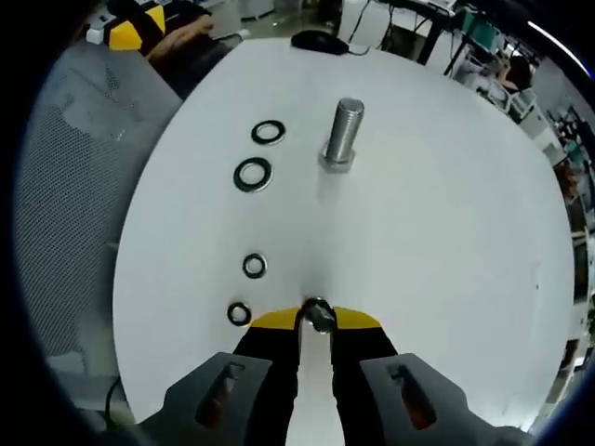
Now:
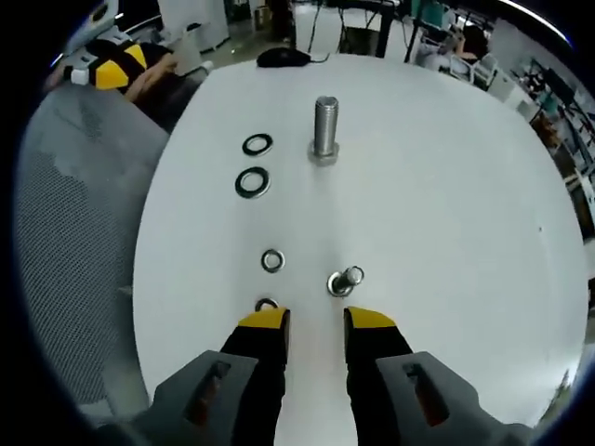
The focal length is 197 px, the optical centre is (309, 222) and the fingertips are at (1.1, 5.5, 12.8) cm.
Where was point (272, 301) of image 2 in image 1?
[245, 306]
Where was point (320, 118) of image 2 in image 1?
[340, 122]
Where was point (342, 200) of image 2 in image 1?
[344, 214]
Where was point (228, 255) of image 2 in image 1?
[211, 250]
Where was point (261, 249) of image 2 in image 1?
[245, 251]
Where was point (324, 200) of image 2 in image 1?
[325, 210]
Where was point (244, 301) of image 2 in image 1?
[217, 303]
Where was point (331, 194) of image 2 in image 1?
[334, 205]
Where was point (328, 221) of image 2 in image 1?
[323, 235]
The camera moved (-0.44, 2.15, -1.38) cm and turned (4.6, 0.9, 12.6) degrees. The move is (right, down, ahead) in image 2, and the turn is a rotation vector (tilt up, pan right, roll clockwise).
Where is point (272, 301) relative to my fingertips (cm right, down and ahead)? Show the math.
Same point in image 1: (245, 306)
Lens distortion: too large to triangulate
Depth ~ 14.0 cm
Right of the camera ~ -2.9 cm
Down from the camera ~ 6.0 cm
Offset = (right, down, depth) - fingertips = (-2.9, 6.0, 14.0) - (1.1, 5.5, 12.8) = (-4.0, 0.5, 1.2) cm
Between the fingers? maybe
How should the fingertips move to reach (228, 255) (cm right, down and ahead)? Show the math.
Same point in image 1: (211, 250)
Lens distortion: small
Without the rotation = (211, 250) rotated by (-4.6, -0.9, -12.6) degrees = (216, 288)
Disparity in y = 288 - 255 = 33 px
Pixels from centre = 288 - 222 = 66 px
Depth = (focal length * move down - pixels from centre * move ahead) / disparity = (197 * 2.15 - 66 * (-1.38)) / 33 = (423.55 - (-91.08)) / 33 = 514.63 / 33 = 15.6 cm
Right of the camera ~ -7.0 cm
Down from the camera ~ 2.9 cm
Offset = (right, down, depth) - fingertips = (-7.0, 2.9, 15.6) - (1.1, 5.5, 12.8) = (-8.1, -2.6, 2.8) cm
Between the fingers? no
